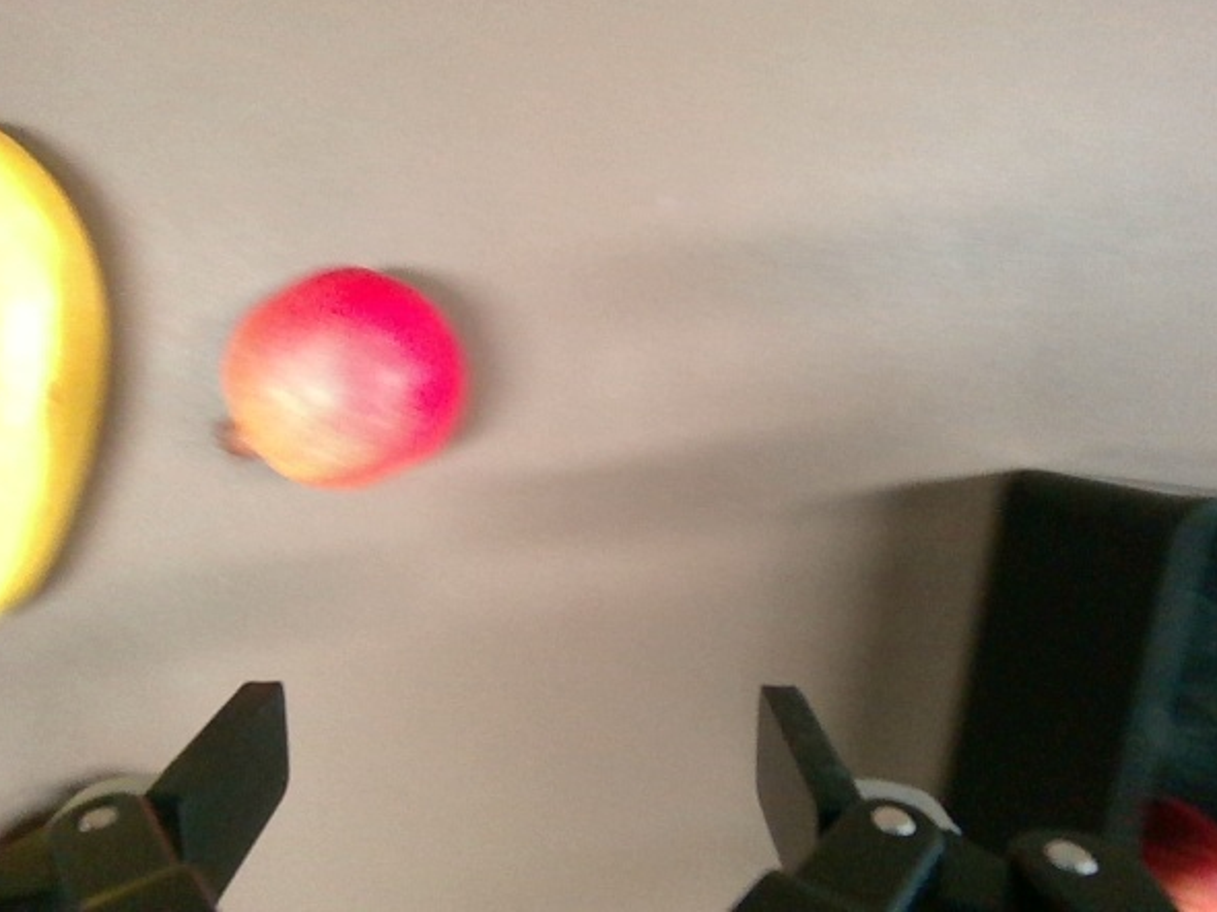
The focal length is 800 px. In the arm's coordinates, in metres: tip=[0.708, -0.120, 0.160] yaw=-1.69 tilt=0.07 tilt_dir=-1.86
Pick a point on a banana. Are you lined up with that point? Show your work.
Banana: at (21, 448)
Going straight down, the gripper lands at: (519, 539)
Error right in the picture ≈ -0.171 m
Error up in the picture ≈ 0.047 m
Picture right, in the arm's axes = (cos(yaw), sin(yaw)) = (cos(-1.69), sin(-1.69)) = (-0.119, -0.993)
Picture up, in the arm's axes = (-sin(yaw), cos(yaw)) = (0.993, -0.119)
Move = error right × picture right + error up × picture up = -0.171 × (-0.119, -0.993) + 0.047 × (0.993, -0.119) = (0.067, 0.164) m
Target = tip + move = (0.708, -0.120) + (0.067, 0.164) = (0.775, 0.044) m
Distance to move = √(0.067² + 0.164²) = 0.177 m
Lined up (within 0.02 m)? 0.177 ≥ 0.02, so no
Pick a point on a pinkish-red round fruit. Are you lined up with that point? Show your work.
Pinkish-red round fruit: at (343, 370)
Going straight down, the gripper lands at: (519, 539)
Error right in the picture ≈ -0.052 m
Error up in the picture ≈ 0.072 m
Picture right, in the arm's axes = (cos(yaw), sin(yaw)) = (cos(-1.69), sin(-1.69)) = (-0.119, -0.993)
Picture up, in the arm's axes = (-sin(yaw), cos(yaw)) = (0.993, -0.119)
Move = error right × picture right + error up × picture up = -0.052 × (-0.119, -0.993) + 0.072 × (0.993, -0.119) = (0.078, 0.043) m
Target = tip + move = (0.708, -0.120) + (0.078, 0.043) = (0.786, -0.077) m
Distance to move = √(0.078² + 0.043²) = 0.089 m
Lined up (within 0.02 m)? 0.089 ≥ 0.02, so no
